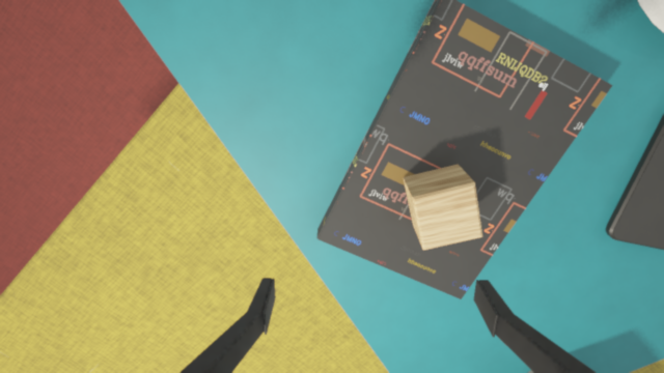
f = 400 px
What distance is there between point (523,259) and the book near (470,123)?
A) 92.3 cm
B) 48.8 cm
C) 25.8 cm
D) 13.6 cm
D) 13.6 cm
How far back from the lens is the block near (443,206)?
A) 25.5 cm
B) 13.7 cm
A) 25.5 cm
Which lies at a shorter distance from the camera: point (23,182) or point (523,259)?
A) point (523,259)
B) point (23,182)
A) point (523,259)
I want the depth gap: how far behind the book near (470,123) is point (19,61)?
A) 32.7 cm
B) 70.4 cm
B) 70.4 cm
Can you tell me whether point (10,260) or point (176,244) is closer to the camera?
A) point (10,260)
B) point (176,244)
B) point (176,244)
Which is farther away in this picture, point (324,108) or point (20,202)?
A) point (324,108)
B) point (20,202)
B) point (20,202)
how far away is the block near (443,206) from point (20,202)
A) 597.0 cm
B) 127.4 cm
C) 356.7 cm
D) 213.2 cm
B) 127.4 cm
